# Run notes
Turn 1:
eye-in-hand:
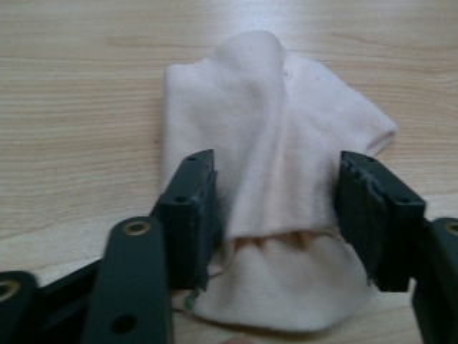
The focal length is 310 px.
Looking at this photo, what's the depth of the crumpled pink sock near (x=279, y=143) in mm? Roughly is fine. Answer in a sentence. That's 99 millimeters.
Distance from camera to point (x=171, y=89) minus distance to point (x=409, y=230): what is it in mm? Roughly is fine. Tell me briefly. About 54 millimeters further away.
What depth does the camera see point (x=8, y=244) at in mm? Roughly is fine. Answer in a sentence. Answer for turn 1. It's roughly 103 millimeters from the lens.
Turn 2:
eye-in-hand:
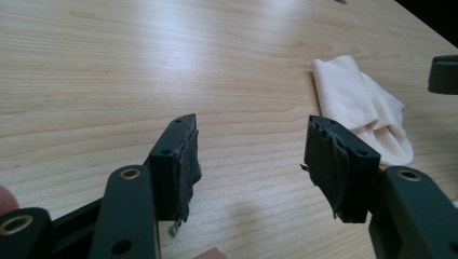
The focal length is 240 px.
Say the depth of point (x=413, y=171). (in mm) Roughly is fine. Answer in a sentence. It's about 65 millimeters away.
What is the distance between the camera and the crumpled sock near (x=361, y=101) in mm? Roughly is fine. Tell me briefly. Maybe 189 millimeters.
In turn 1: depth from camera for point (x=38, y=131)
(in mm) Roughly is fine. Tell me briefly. Looks like 125 millimeters.
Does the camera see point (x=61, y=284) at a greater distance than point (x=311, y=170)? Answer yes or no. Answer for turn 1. no
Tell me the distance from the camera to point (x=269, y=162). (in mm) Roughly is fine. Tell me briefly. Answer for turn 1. 95 millimeters or so.
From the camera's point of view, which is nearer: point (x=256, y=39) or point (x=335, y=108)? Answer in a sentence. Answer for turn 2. The closer one is point (x=335, y=108).
